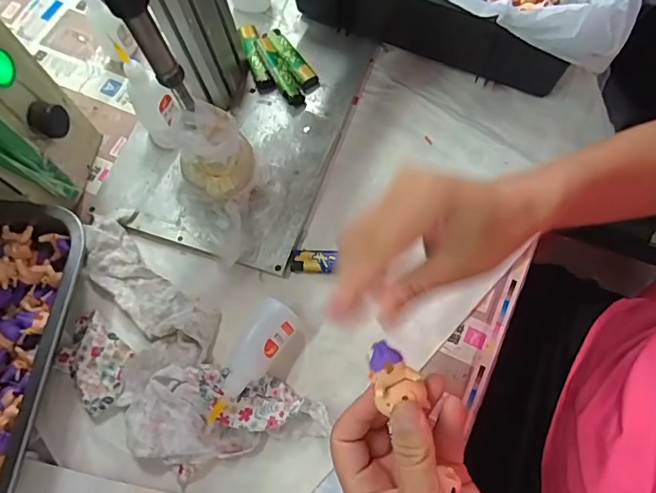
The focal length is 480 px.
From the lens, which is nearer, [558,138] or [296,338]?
[296,338]

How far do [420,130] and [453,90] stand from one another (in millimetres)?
56

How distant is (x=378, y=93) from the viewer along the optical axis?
1.596ft

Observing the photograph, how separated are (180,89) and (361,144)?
0.201m

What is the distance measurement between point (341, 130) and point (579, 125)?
9.05 inches

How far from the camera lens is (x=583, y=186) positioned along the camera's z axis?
30.6 centimetres

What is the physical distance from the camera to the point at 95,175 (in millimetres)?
485

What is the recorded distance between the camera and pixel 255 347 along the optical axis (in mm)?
372

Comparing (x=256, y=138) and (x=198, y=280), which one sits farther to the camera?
(x=256, y=138)

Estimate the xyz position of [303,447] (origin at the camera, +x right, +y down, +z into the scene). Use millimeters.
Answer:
(-19, 155, 372)

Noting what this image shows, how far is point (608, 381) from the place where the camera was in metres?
0.390

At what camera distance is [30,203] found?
0.414 m

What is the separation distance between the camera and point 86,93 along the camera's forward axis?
52.3cm

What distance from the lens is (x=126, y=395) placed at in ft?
1.278

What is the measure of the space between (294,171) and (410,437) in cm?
26.8

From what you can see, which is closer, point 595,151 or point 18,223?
point 595,151

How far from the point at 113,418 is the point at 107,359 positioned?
0.048 metres

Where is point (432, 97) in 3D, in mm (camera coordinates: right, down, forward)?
(104, -148, 478)

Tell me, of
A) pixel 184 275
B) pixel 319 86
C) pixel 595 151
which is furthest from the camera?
pixel 319 86

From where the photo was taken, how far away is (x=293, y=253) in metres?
0.424

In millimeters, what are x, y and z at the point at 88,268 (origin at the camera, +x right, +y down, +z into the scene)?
(-217, 19, 434)

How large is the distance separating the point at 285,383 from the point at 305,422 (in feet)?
0.112

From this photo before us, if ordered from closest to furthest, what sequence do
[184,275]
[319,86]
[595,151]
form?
[595,151]
[184,275]
[319,86]
